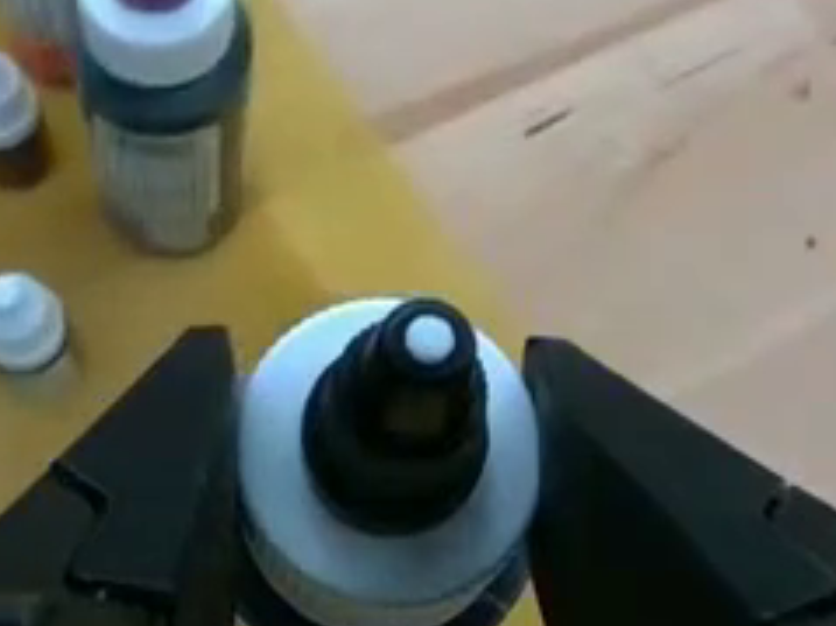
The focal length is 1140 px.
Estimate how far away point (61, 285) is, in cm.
27.4
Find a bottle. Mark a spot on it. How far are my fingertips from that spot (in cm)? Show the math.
Where the fingertips would meet: pixel (414, 400), depth ≈ 11.0 cm
Bottle: pixel (166, 71), depth ≈ 19.7 cm
Ahead = object depth − fingertip depth = 19.7 − 11.0 = 8.7 cm
Right of the fingertips ≈ -3.5 cm
Down from the fingertips ≈ -4.2 cm
Straight-line distance = √(ahead² + right² + down²) = √(8.7² + (-3.5)² + (-4.2)²) = 10.3 cm
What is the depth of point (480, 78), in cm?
30.3
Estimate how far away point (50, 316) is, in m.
0.233
